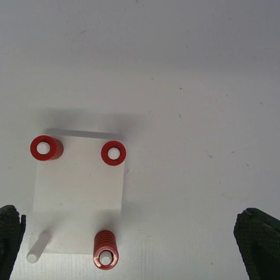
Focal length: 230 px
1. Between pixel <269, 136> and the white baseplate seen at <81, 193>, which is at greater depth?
pixel <269, 136>
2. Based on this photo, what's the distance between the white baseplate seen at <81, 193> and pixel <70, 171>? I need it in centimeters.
3.3
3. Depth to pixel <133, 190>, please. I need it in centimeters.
33.6
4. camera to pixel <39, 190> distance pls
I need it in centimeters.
30.0
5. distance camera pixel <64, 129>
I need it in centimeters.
32.4
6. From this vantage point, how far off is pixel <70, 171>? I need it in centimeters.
30.9
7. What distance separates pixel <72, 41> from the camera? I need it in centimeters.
33.6
